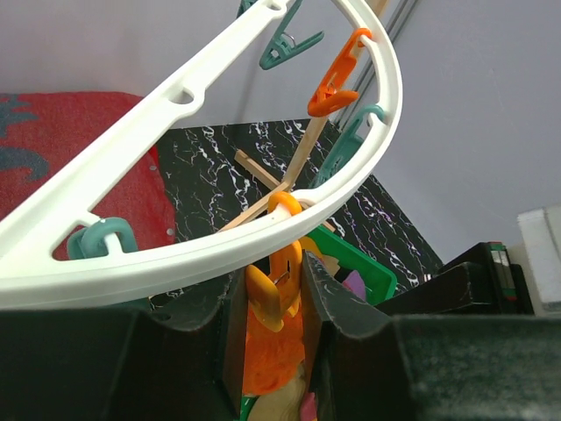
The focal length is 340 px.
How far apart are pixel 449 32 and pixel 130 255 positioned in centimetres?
84.4

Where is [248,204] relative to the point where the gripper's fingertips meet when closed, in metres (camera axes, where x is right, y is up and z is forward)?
(-0.065, 0.037, 0.545)

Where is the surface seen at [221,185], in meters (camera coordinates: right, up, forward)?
(-0.124, 0.058, 0.702)

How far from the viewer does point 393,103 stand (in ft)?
0.563

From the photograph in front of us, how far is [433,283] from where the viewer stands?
0.187 meters

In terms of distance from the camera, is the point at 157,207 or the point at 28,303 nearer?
the point at 28,303

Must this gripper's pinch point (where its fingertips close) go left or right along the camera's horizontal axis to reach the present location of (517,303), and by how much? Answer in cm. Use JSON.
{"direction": "right", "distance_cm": 11.6}

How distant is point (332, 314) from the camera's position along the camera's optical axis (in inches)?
3.11

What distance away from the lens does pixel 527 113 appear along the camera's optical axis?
633 mm

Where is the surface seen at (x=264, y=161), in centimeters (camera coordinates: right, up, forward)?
(-4.0, 11.9, 78.9)

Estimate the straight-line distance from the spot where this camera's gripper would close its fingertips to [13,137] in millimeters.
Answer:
436

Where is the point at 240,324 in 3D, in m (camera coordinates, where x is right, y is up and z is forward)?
(-0.012, -0.033, 0.102)

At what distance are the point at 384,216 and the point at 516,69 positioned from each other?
0.382m

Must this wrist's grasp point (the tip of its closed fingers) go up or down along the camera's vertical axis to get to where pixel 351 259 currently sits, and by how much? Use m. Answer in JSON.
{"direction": "down", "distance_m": 0.065}

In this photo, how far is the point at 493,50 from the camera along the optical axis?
65.8 cm

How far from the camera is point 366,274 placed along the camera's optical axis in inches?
24.85

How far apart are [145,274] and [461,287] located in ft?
0.493

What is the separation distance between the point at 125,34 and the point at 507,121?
2.336 feet

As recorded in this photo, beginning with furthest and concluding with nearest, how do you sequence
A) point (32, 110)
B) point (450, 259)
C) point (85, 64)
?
point (450, 259), point (85, 64), point (32, 110)

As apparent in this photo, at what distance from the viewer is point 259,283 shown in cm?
12.2

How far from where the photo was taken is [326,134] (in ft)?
3.091

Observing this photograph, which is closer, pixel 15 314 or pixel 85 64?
pixel 15 314

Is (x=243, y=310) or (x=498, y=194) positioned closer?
(x=243, y=310)

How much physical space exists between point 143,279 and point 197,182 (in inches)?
24.41

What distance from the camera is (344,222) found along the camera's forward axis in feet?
2.473

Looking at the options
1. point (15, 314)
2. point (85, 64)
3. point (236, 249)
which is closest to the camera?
point (15, 314)

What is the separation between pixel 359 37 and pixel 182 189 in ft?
1.712
